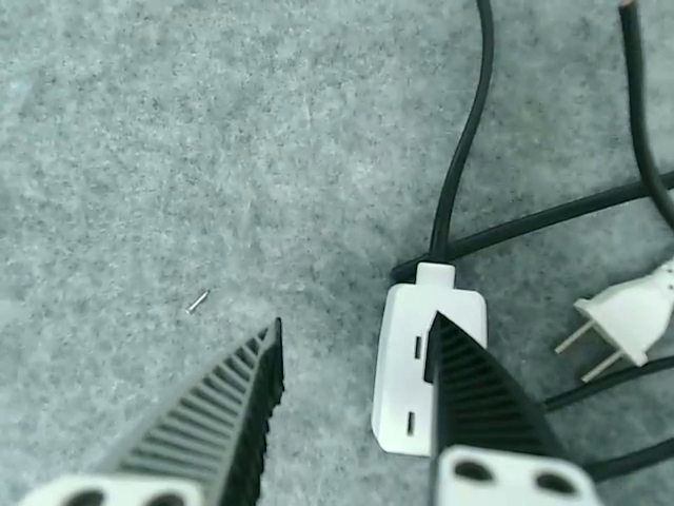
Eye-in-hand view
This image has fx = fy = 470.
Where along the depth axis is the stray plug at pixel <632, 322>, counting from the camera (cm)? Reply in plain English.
The stray plug at pixel <632, 322> appears at a camera distance of 14.5 cm.
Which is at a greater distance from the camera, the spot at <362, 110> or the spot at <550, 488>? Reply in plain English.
Depth comparison of the spot at <362, 110> and the spot at <550, 488>: the farther is the spot at <362, 110>.
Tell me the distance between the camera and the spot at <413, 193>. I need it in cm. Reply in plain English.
The distance from the camera to the spot at <413, 193> is 16.2 cm.
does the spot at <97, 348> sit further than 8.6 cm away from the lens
yes
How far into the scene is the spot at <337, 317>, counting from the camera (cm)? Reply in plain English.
The range from the camera to the spot at <337, 317> is 16.0 cm.
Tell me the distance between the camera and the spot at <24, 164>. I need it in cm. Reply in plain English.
Along the camera's viewing axis, the spot at <24, 164> is 16.7 cm out.
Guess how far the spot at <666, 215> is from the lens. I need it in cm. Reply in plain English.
The depth of the spot at <666, 215> is 15.8 cm.
